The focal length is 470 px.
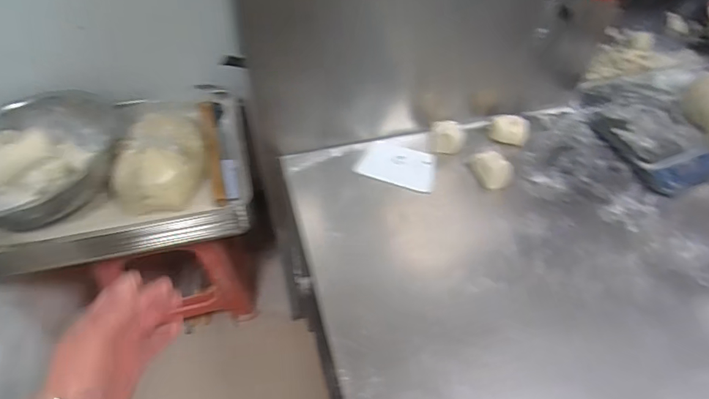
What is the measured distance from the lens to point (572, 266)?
0.695 meters

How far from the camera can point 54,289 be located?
3.491ft

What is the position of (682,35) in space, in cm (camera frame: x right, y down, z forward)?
(73.0, -36.4, 103.1)

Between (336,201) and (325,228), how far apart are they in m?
0.052

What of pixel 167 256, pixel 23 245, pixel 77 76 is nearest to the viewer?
pixel 23 245

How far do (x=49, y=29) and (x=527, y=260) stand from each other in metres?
1.128

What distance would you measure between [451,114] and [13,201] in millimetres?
888

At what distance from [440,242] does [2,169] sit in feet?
2.107

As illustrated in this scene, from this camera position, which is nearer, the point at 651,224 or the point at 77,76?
the point at 651,224

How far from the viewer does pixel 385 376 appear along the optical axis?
0.587 metres

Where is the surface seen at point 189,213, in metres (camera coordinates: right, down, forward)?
(-0.356, 0.030, 1.009)

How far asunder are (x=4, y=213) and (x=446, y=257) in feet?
2.798

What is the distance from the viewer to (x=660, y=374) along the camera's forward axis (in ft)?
1.987

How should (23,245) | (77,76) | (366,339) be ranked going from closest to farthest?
(366,339) → (23,245) → (77,76)

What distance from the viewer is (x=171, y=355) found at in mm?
1269

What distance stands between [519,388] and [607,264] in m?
0.247

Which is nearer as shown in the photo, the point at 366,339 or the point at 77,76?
the point at 366,339

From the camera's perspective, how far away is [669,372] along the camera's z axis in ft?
1.991

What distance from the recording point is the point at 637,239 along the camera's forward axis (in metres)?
0.732

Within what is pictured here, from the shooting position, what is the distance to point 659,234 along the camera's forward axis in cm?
74.1

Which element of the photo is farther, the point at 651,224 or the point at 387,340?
the point at 651,224

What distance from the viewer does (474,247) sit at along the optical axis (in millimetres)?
721

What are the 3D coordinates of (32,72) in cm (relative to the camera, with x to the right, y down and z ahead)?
(-74.0, -29.2, 109.0)
